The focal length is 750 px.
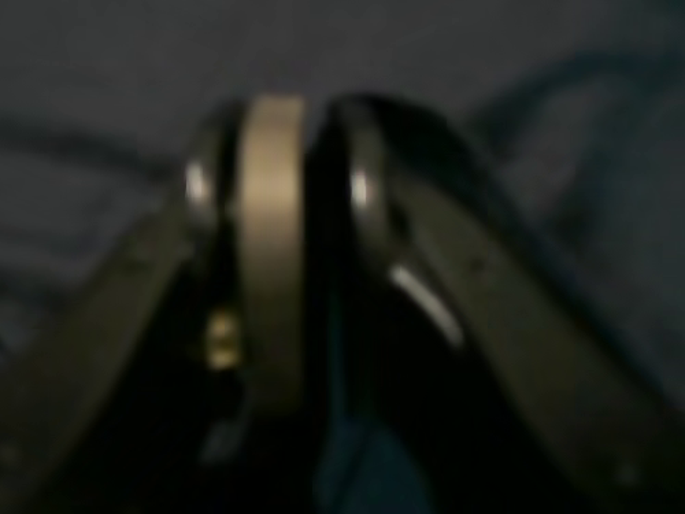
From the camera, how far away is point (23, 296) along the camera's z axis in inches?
9.09

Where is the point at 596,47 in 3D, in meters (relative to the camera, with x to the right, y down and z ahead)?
(0.073, -0.061, 0.216)

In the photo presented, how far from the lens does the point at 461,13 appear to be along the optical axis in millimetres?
220

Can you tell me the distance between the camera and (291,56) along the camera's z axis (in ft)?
0.74

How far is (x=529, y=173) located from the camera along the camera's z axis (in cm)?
21.7

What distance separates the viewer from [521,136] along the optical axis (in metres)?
0.22

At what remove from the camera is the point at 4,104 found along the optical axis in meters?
0.23

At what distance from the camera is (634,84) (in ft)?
0.71

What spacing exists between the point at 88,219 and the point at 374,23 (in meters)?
0.11

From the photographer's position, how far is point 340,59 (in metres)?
0.22

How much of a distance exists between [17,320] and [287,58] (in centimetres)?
11.6

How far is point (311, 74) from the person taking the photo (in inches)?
8.82

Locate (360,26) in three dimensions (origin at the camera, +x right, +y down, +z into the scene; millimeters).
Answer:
(5, -70, 222)

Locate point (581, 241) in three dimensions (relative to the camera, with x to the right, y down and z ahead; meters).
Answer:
(0.068, -0.005, 0.216)
